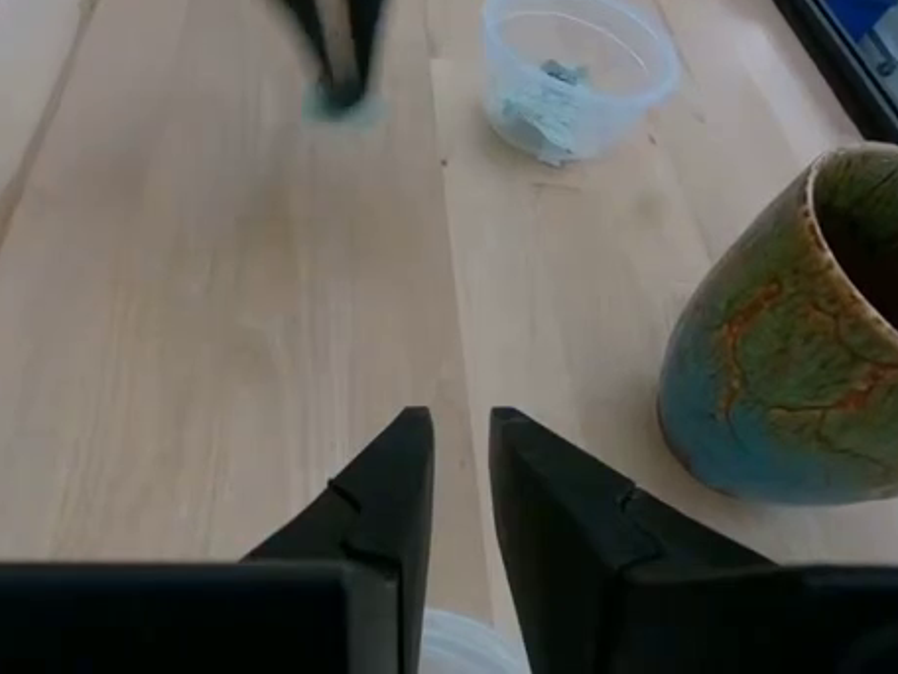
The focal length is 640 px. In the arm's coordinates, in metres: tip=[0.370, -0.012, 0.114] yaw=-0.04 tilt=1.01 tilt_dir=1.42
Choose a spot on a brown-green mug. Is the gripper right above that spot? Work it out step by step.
Brown-green mug: at (839, 385)
Spot straight below the gripper: (361, 603)
Error right in the image ≈ 0.117 m
Error up in the image ≈ 0.041 m
Image right, in the arm's axes = (cos(yaw), sin(yaw)) = (cos(-0.04), sin(-0.04)) = (0.999, -0.040)
Image up, in the arm's axes = (-sin(yaw), cos(yaw)) = (0.040, 0.999)
Move = error right · image right + error up · image up = 0.117 · (0.999, -0.040) + 0.041 · (0.040, 0.999) = (0.119, 0.036) m
Goal = tip + move = (0.370, -0.012) + (0.119, 0.036) = (0.489, 0.024) m
Length of the move = √(0.119² + 0.036²) = 0.124 m
Lined up (within 0.02 m)? 0.124 ≥ 0.02, so no
